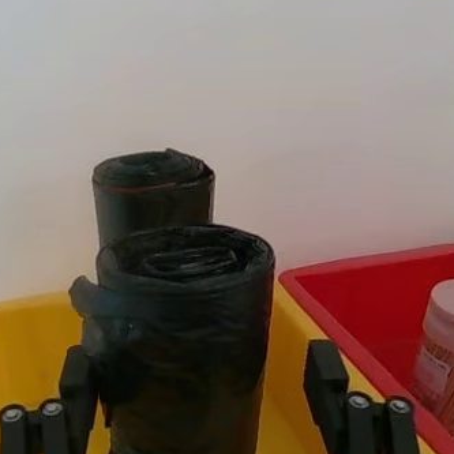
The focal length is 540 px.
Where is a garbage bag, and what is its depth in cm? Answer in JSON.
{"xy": [176, 314], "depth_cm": 14.7}
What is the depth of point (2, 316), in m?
0.313
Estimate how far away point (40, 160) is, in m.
0.315
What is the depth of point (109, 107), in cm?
30.5
